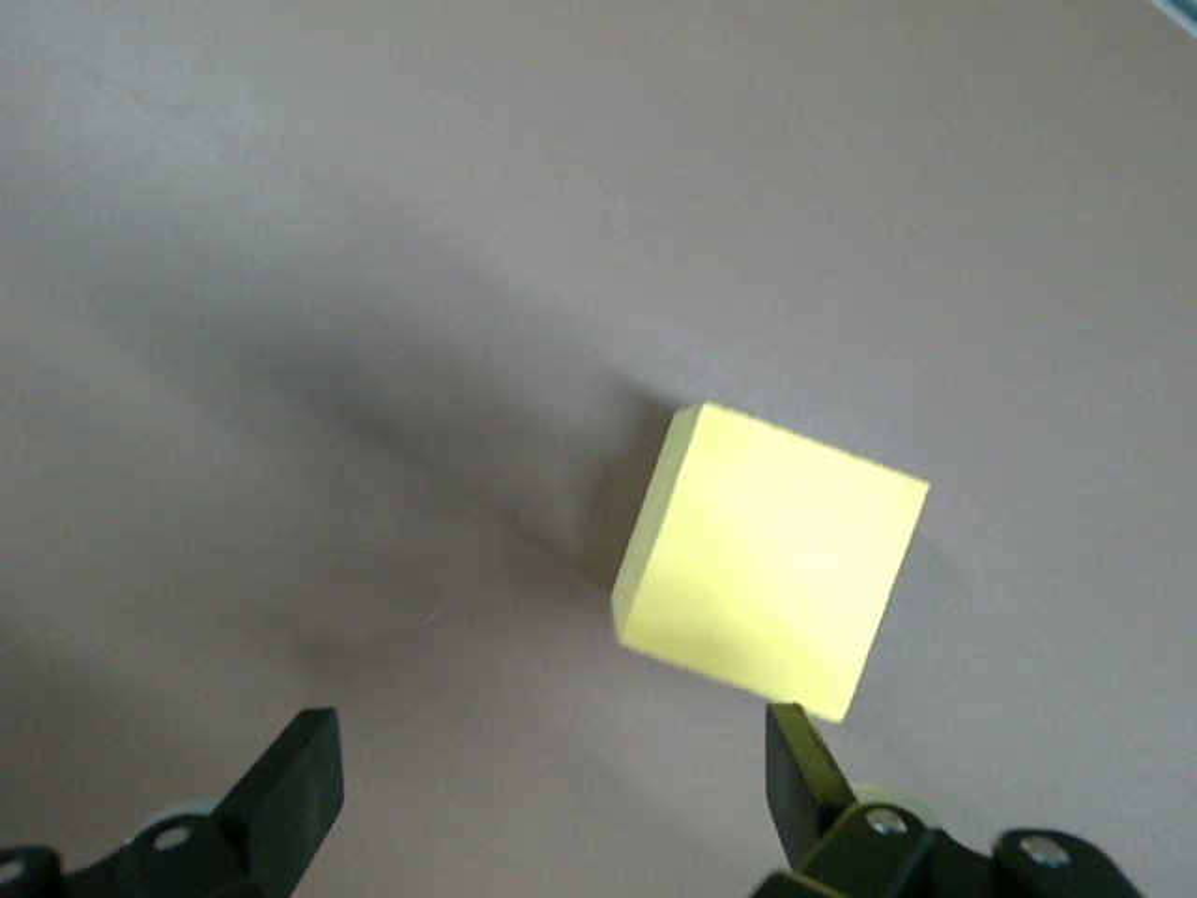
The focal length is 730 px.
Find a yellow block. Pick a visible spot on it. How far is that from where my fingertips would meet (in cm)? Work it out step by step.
Where the fingertips would meet: at (555, 715), depth ≈ 16.4 cm
Yellow block: at (771, 537), depth ≈ 17.5 cm
Forward = object depth − fingertip depth = 17.5 − 16.4 = 1.1 cm
Right of the fingertips ≈ 5.2 cm
Down from the fingertips ≈ -3.9 cm
Total distance = √(forward² + right² + down²) = √(1.1² + 5.2² + (-3.9)²) = 6.6 cm
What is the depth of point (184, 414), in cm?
22.7
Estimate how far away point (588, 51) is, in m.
0.230
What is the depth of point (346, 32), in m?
0.227
